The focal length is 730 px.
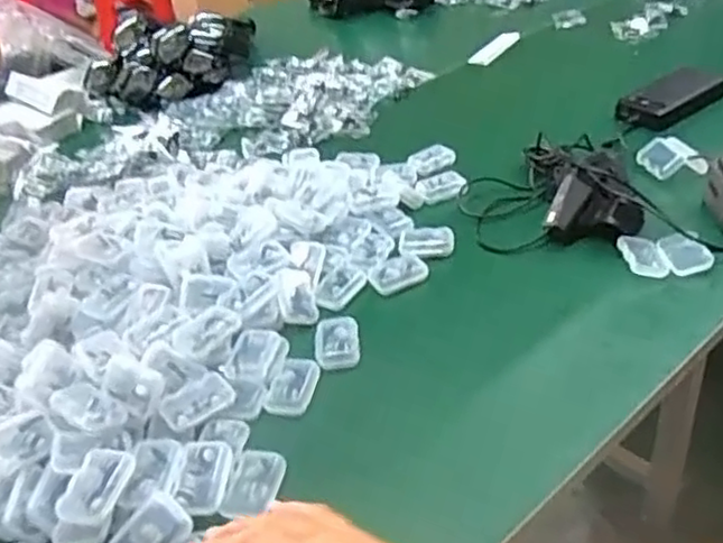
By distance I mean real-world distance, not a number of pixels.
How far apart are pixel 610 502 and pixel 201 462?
0.86 m

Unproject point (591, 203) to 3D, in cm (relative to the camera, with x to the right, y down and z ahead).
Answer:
(22.7, -6.7, 72.4)

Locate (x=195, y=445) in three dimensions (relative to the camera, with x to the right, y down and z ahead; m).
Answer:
(-0.121, 0.127, 0.534)

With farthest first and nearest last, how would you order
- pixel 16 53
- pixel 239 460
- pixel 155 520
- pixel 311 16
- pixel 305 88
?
pixel 16 53 → pixel 311 16 → pixel 305 88 → pixel 239 460 → pixel 155 520

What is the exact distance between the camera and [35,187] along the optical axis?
91.3 centimetres

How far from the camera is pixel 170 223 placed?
734 millimetres

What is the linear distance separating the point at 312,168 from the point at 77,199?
0.894ft

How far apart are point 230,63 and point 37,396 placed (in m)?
0.78

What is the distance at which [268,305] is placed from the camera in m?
0.66

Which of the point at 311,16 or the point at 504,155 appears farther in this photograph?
the point at 311,16

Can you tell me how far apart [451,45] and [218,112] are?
0.57 m

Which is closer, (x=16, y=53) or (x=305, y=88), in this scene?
(x=305, y=88)

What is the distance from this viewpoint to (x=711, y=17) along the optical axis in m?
1.46

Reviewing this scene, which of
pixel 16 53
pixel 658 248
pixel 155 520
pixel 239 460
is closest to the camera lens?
pixel 155 520

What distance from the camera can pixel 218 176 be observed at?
839mm

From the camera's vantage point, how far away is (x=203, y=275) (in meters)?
0.66

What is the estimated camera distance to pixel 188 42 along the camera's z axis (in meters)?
1.13

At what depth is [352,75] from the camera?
110.5 cm

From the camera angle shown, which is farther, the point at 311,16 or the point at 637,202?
the point at 311,16

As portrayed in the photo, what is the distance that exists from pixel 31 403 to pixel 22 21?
230.1 centimetres

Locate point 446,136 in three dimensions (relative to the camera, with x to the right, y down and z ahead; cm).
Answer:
(12.8, -20.3, 110.0)

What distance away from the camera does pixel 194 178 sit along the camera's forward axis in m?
0.84

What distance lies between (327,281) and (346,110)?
0.39 meters
